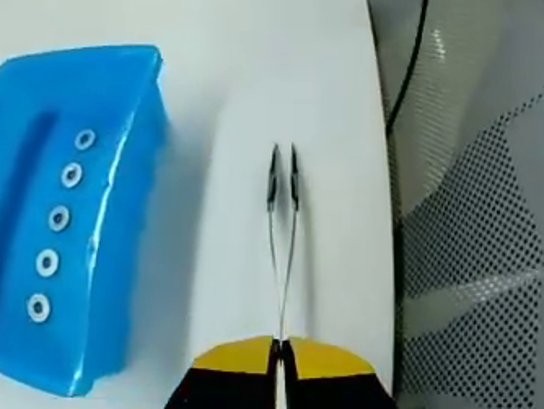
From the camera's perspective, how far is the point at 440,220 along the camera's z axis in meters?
0.194

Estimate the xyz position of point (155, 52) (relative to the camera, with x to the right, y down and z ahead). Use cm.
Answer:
(-6.0, -7.6, 15.6)

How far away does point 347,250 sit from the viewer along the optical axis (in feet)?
0.572

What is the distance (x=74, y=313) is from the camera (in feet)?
0.498

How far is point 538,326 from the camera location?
126 mm

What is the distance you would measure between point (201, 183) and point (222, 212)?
0.070ft

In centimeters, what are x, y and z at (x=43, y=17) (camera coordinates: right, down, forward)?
(-23.9, -18.4, 25.6)

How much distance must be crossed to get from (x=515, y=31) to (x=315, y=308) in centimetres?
20.8

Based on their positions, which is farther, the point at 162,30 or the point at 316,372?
the point at 162,30

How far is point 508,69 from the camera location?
0.166m

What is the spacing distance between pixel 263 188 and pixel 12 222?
158 millimetres

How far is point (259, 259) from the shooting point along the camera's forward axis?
0.172m

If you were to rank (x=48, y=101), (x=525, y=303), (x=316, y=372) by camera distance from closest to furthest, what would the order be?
1. (x=316, y=372)
2. (x=525, y=303)
3. (x=48, y=101)

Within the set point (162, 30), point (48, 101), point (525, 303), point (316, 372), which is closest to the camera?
point (316, 372)

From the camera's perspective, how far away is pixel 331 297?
0.165 meters

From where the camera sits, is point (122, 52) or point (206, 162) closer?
point (122, 52)

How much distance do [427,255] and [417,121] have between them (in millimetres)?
94

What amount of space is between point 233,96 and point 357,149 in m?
0.085

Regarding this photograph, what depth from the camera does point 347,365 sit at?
8.7 centimetres

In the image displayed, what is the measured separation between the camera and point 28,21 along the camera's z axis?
10.02 inches

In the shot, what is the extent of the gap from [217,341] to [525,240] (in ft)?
0.539

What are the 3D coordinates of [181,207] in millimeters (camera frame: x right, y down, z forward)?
(-49, 2, 181)

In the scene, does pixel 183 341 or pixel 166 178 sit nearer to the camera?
pixel 183 341
